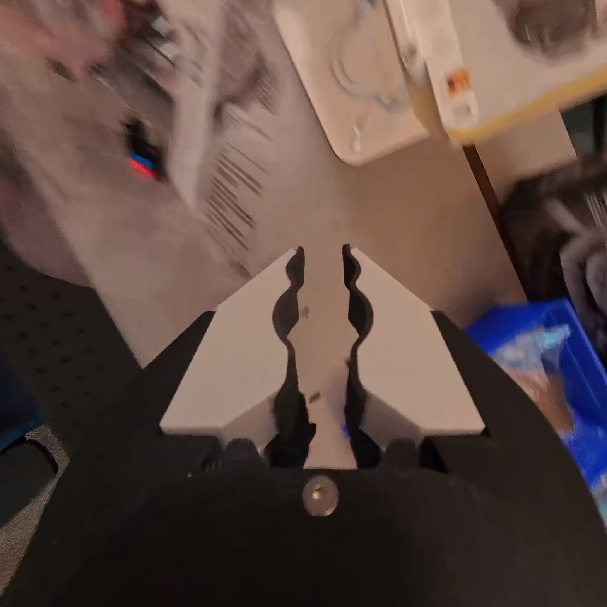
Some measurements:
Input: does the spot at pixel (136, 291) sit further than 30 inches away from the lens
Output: no
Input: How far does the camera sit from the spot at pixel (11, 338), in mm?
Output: 340 millimeters
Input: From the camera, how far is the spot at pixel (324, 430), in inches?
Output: 16.4 inches
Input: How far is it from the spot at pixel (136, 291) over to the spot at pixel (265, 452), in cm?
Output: 24.0 centimeters
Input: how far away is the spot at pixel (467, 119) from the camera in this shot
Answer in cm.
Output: 20.8 centimeters
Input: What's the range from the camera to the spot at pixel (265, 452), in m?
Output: 0.387 meters
